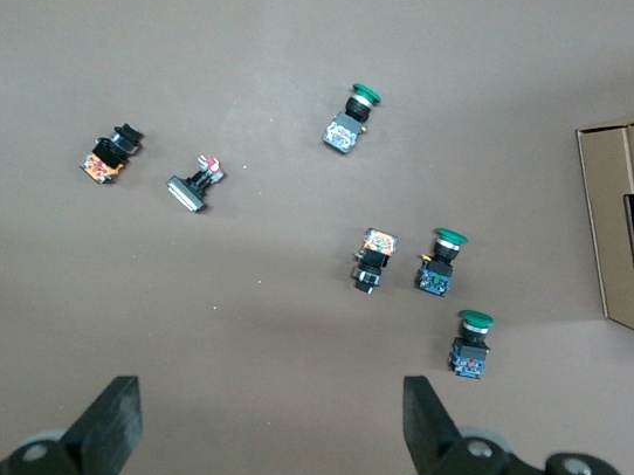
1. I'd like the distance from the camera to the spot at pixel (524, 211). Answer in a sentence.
The spot at pixel (524, 211) lies at roughly 0.565 m from the camera.
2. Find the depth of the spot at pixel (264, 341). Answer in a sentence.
The spot at pixel (264, 341) appears at a camera distance of 0.579 m.
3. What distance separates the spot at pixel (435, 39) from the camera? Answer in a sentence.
The range from the camera to the spot at pixel (435, 39) is 0.538 m.
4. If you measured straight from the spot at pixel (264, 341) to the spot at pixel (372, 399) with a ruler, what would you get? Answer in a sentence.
The spot at pixel (264, 341) and the spot at pixel (372, 399) sit about 0.159 m from each other.
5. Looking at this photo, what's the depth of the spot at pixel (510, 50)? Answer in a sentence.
The depth of the spot at pixel (510, 50) is 0.541 m.
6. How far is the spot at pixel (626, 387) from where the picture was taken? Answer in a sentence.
The distance from the camera to the spot at pixel (626, 387) is 0.594 m.
